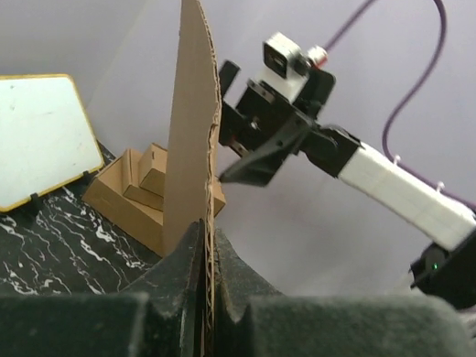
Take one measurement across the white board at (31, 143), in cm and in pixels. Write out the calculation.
True size ≈ 21.1 cm
Endpoints: (1, 76), (52, 189)
Apparent size = √((52 − 1)² + (189 − 76)²) = 124 px
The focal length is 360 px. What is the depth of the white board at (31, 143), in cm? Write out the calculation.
Depth = focal length × true size / apparent size = 360 × 21.1 / 124 = 61.3 cm
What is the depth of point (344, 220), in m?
0.82
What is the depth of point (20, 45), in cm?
64.9
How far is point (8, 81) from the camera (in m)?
0.62
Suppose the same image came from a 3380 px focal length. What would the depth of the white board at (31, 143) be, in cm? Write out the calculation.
Depth = focal length × true size / apparent size = 3380 × 21.1 / 124 = 575.1 cm
